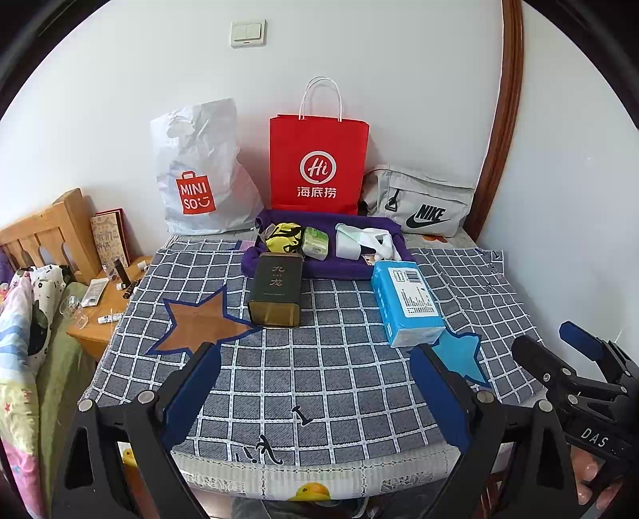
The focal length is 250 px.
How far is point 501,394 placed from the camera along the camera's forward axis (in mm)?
301

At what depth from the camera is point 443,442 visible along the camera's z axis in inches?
10.10

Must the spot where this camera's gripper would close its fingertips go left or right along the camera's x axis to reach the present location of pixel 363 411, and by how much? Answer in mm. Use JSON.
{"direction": "right", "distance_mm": 67}

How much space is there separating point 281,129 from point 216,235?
0.298m

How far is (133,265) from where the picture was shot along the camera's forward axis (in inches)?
28.37

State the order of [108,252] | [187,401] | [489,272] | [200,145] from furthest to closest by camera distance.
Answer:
[108,252] → [489,272] → [200,145] → [187,401]

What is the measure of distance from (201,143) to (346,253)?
0.389 meters

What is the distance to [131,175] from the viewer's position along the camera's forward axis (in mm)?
574

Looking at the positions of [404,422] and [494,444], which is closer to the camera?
[494,444]

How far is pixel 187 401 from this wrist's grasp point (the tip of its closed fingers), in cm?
7.4

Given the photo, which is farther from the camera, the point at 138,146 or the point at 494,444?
the point at 138,146

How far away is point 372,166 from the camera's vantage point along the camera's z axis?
0.663 meters

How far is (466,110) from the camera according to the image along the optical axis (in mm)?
531

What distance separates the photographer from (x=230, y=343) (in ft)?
1.177

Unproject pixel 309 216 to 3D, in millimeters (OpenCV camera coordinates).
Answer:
(-14, -156, 615)

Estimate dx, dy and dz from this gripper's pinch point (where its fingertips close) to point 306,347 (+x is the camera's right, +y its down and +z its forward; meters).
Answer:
(-0.014, 0.074, 0.238)

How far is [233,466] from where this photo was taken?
8.88 inches

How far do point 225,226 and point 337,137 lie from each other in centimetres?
33.5

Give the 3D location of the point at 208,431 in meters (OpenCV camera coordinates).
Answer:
(-0.140, 0.201, 0.252)

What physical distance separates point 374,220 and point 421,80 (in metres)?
0.459

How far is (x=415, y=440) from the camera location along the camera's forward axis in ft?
0.848

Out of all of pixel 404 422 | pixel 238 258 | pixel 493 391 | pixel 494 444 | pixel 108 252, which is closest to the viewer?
pixel 494 444

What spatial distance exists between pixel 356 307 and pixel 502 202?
681 millimetres

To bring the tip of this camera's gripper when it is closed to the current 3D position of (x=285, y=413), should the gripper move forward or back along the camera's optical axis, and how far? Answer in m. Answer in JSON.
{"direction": "forward", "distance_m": 0.158}

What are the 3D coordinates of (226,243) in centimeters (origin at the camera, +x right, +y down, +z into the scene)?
(-20.9, -8.0, 54.8)

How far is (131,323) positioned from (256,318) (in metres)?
0.240
